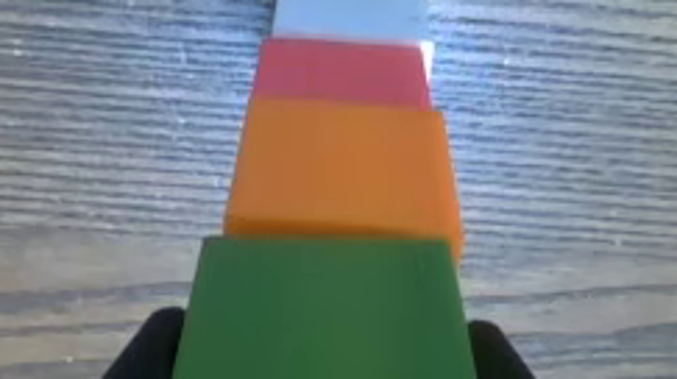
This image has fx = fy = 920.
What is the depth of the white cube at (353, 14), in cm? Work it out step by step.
Actual span: about 2.5 cm
Edges: (276, 1), (427, 28)
Span in the image = sqrt((427 - 276)^2 + (28 - 1)^2) = 153 px
Distance from the camera = focal length * actual span / span in the image = 920 * 2.5 / 153 = 15.0 cm
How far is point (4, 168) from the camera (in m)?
0.186
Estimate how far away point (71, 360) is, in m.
0.211
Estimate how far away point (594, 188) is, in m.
0.186
